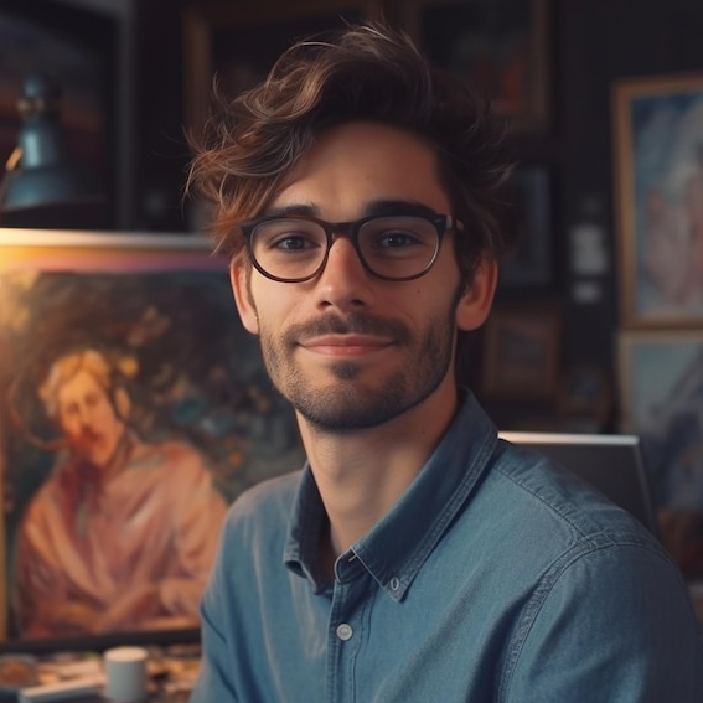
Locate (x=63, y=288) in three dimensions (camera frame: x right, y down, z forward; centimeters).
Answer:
(-53, -12, 205)

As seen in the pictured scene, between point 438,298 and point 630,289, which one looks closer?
point 438,298

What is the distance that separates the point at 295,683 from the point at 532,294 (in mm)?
3189

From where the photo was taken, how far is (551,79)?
4462mm

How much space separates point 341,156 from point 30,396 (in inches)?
35.5

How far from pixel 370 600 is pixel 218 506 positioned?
778 millimetres

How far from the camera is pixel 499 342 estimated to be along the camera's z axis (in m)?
4.54

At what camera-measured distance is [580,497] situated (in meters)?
1.27

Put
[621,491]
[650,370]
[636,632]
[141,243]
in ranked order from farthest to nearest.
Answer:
[650,370], [141,243], [621,491], [636,632]

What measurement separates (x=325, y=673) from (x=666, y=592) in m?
0.48

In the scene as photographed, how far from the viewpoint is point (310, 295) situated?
1.39 metres

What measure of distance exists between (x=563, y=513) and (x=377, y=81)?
59cm

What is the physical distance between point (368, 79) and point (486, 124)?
0.22m

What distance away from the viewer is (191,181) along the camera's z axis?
1654 mm

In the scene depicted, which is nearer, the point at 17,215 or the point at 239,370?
the point at 239,370

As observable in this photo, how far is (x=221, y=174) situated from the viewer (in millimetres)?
1562

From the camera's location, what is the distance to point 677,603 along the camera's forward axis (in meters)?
1.17

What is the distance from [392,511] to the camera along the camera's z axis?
4.59 ft

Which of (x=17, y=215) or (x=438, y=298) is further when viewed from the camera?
(x=17, y=215)

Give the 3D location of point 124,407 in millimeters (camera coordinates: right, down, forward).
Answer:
(-422, 104, 2092)

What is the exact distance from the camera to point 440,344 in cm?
142

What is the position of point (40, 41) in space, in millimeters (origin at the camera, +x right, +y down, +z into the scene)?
(-1211, -1206, 4378)

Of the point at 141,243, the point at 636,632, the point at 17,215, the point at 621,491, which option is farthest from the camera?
the point at 17,215
